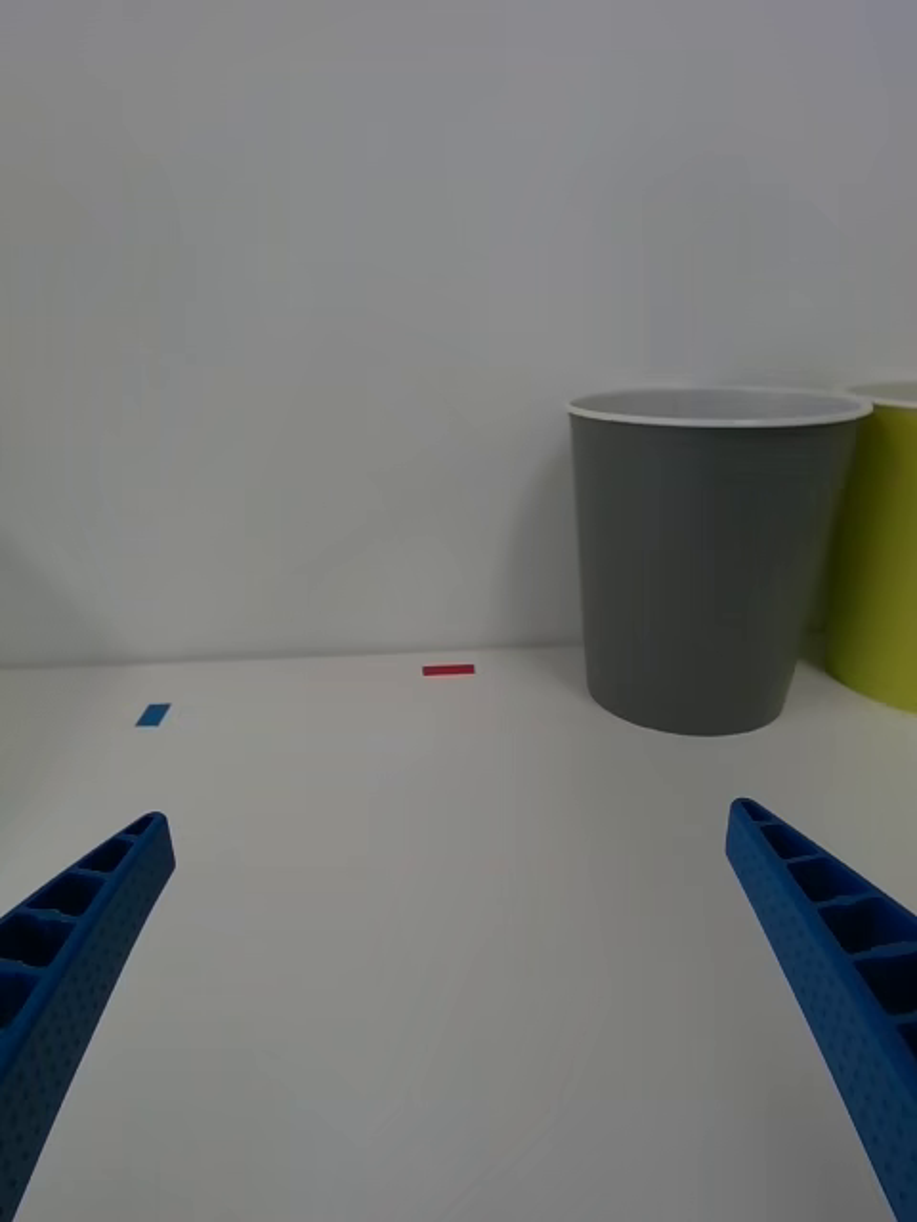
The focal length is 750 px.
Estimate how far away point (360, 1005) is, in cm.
32.8
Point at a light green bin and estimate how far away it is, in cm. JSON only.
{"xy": [885, 545], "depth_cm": 53.8}
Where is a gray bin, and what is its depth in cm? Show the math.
Position in the image: (709, 564)
Endpoints: (579, 561), (824, 561)
Span in pixels = 824 − 579 = 245 px
True span ≈ 16.5 cm
Depth = focal length × true span / span in pixels = 750 × 16.5 / 245 = 50.5 cm
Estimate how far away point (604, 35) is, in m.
0.536
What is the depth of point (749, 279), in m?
0.607
